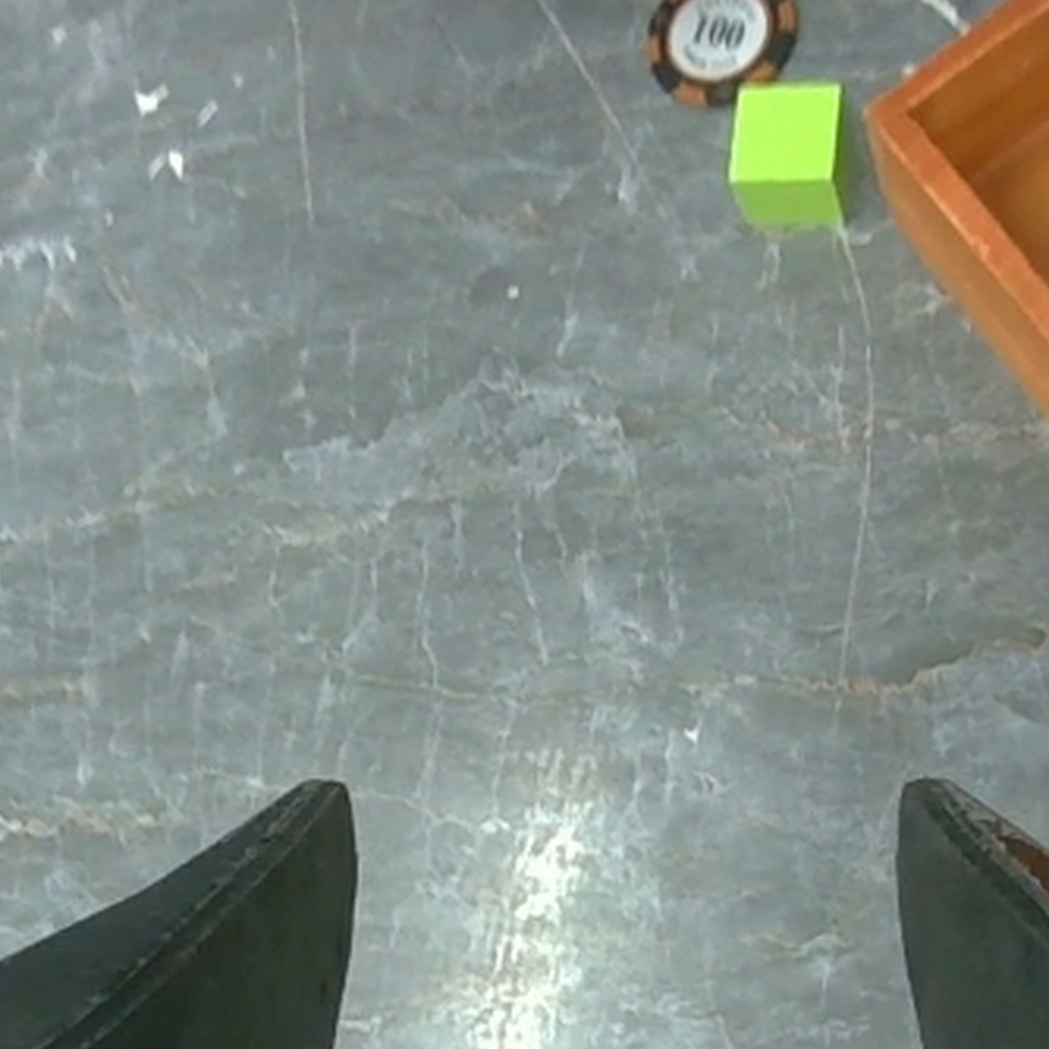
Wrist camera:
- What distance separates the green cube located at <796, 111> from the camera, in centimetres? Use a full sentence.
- Relative to the camera, the green cube located at <796, 111> sits at a depth of 31.8 centimetres.
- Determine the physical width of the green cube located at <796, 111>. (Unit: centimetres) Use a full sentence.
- To grasp the green cube located at <796, 111>, the gripper must open about 2.6 centimetres.
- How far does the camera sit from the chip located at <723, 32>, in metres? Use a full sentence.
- The camera sees the chip located at <723, 32> at a depth of 0.352 metres.
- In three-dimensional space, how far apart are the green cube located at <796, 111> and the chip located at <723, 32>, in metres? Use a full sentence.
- The distance of the green cube located at <796, 111> from the chip located at <723, 32> is about 0.050 metres.
